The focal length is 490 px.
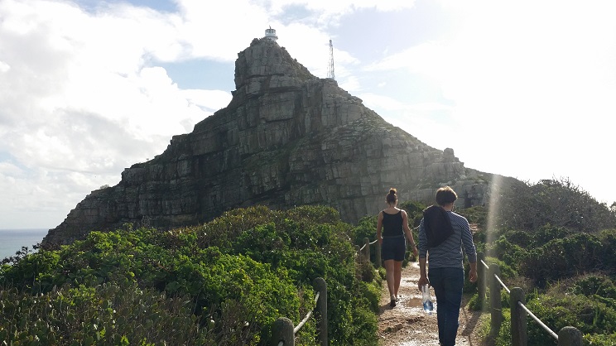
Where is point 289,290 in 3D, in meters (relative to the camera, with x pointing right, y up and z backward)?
(-0.22, -1.42, -5.95)

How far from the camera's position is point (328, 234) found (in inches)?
405

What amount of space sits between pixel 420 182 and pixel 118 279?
226 ft

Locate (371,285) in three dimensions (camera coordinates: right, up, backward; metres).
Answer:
(1.46, -2.59, -11.41)

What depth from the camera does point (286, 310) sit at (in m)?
5.60

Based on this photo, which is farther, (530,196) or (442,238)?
(530,196)

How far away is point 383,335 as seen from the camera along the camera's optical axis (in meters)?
8.70

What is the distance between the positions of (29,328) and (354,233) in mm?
14944

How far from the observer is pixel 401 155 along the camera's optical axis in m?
77.4

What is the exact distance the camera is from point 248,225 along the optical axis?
9.91 metres

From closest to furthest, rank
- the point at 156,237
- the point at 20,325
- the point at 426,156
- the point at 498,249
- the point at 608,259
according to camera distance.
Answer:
1. the point at 20,325
2. the point at 156,237
3. the point at 608,259
4. the point at 498,249
5. the point at 426,156

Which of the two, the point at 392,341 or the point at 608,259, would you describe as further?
the point at 608,259

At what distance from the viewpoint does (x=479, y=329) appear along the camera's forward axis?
9.01m

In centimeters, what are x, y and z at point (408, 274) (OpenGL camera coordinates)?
(322, -324, -1579)

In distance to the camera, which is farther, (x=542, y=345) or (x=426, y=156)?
(x=426, y=156)

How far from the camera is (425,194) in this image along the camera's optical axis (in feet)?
204

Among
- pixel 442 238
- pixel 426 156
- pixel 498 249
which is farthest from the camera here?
pixel 426 156

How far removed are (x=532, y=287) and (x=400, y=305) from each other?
3.54 meters

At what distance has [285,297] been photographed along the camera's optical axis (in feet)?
18.9

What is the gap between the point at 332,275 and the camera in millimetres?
8156

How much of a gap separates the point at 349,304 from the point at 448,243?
86.1 inches

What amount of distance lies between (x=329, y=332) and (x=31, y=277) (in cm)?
396

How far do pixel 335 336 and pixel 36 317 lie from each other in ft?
14.6
